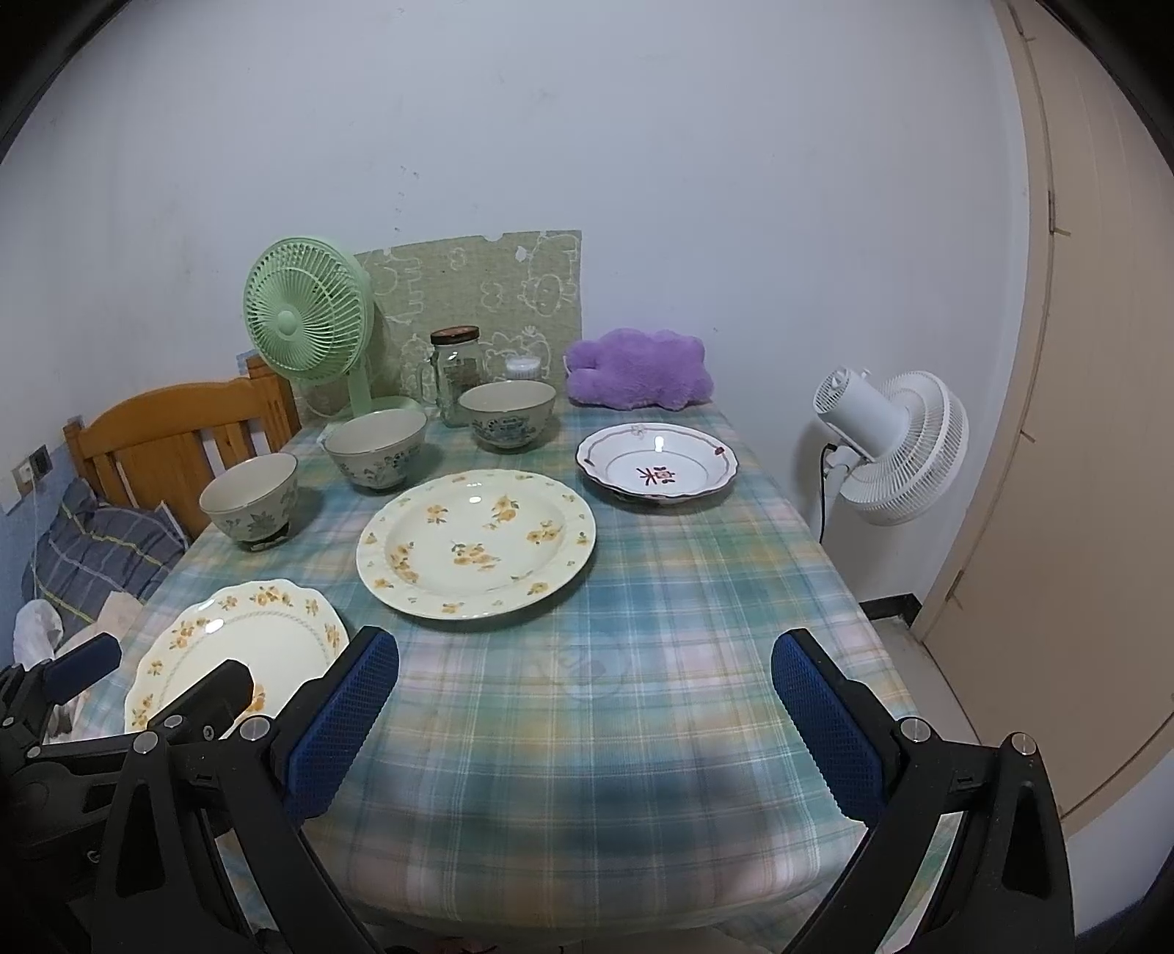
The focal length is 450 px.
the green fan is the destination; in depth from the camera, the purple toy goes closer
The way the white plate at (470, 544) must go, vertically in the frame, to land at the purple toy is up.
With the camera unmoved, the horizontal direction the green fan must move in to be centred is right.
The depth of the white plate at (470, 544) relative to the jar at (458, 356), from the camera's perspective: closer.
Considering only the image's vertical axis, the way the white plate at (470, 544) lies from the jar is down.
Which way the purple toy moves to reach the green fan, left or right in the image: left.
